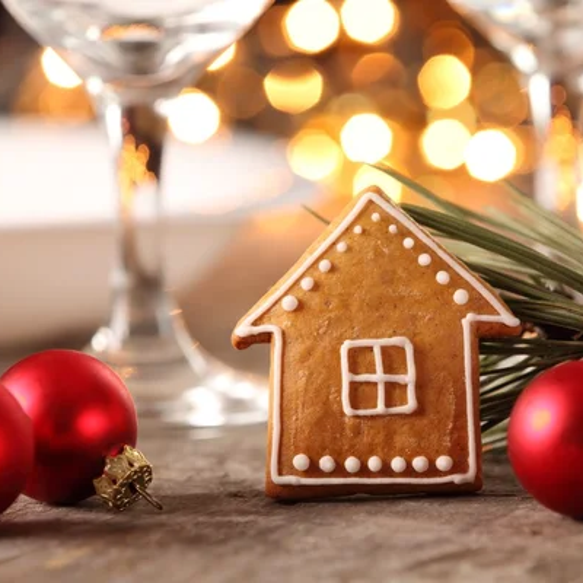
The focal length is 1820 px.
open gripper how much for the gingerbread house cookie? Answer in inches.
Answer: Around 3.2 in.
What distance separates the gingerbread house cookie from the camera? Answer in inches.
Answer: Around 20.1 in.
